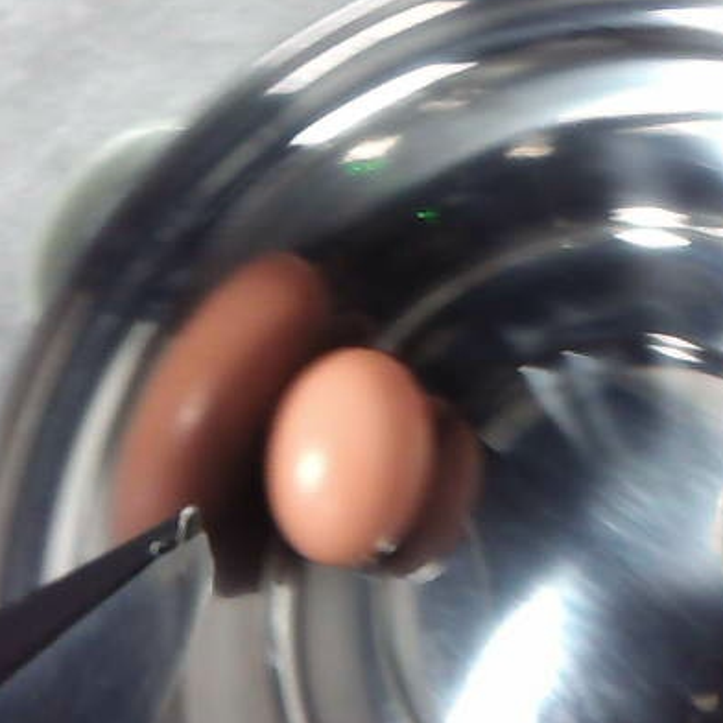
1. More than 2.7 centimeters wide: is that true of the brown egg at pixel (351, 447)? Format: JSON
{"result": true}
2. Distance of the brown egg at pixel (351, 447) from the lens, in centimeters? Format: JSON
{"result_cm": 21.2}
